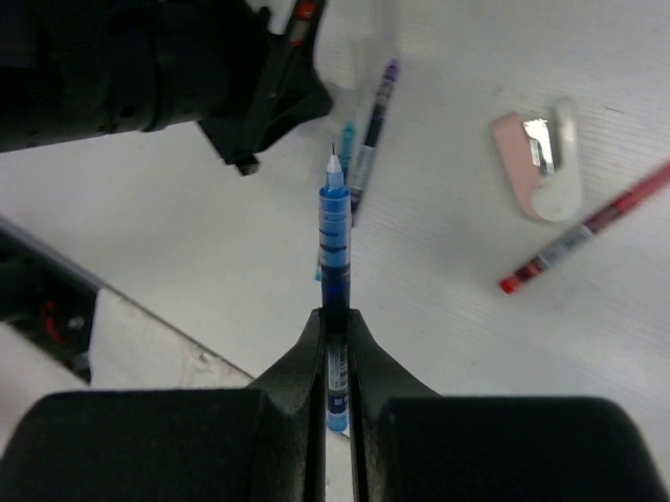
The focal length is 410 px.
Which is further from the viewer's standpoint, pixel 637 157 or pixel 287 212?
pixel 287 212

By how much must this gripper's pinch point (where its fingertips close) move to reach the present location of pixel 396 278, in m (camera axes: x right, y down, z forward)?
(0.038, -0.003, 0.137)

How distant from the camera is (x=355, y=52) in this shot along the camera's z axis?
0.28 m

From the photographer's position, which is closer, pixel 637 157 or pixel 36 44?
pixel 36 44

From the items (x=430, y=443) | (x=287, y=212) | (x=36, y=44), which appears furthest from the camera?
(x=287, y=212)

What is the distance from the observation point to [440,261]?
0.891 feet

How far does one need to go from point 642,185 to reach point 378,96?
16.1 centimetres

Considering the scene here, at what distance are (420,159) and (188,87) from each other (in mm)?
153

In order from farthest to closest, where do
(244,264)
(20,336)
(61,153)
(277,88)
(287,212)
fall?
(20,336) > (61,153) > (244,264) > (287,212) > (277,88)

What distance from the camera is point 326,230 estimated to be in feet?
0.40

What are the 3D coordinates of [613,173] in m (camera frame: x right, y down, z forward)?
(0.150, -0.047, 0.225)

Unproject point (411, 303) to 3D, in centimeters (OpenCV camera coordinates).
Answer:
(4.7, 3.2, 28.3)

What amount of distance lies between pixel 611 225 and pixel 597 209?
12 millimetres

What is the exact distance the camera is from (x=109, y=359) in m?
0.42

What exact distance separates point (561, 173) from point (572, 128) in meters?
0.02

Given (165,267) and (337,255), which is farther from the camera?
(165,267)

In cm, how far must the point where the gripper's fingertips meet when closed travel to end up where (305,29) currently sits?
11.2

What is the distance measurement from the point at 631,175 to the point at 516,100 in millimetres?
75

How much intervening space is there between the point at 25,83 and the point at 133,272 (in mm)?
300

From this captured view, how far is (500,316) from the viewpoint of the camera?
0.852 ft

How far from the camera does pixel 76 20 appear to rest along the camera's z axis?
129mm

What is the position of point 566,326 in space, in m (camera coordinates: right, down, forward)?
(0.134, 0.042, 0.245)

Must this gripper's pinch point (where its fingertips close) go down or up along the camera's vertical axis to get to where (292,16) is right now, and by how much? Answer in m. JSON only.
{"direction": "up", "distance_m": 0.113}

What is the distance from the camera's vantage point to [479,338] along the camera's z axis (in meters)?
0.27

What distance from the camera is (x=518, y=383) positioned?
260 millimetres

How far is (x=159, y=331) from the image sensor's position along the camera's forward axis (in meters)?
0.39

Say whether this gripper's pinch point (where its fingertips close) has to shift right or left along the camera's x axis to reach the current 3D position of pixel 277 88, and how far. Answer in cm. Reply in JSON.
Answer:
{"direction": "left", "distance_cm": 2.8}
